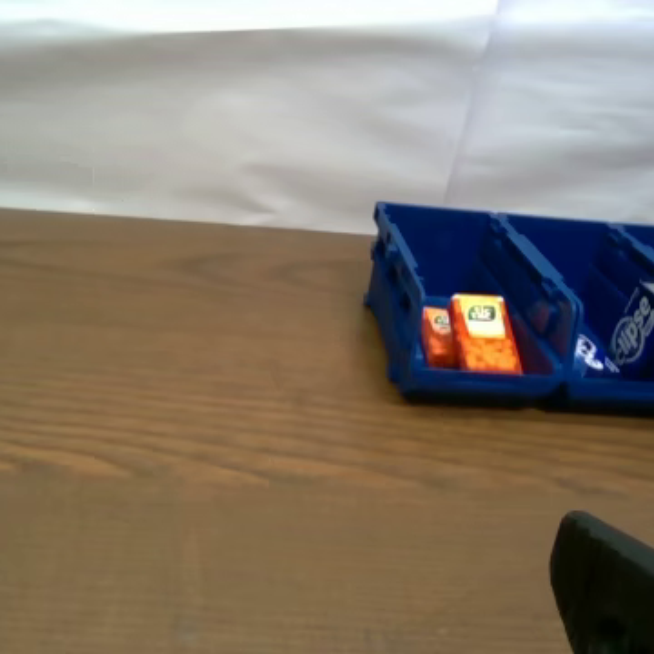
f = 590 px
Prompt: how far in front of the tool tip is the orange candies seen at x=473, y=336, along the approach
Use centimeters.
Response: About 28.1 cm

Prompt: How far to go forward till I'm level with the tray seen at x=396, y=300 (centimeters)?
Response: About 30.1 cm

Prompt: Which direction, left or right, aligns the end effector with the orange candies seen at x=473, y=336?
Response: Right

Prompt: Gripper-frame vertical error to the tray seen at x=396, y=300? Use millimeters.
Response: Down 88 mm

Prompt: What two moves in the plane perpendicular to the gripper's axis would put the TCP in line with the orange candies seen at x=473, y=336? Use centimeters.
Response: Right 12.4 cm / down 10.3 cm

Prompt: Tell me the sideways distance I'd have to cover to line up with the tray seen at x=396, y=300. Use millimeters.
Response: Right 76 mm

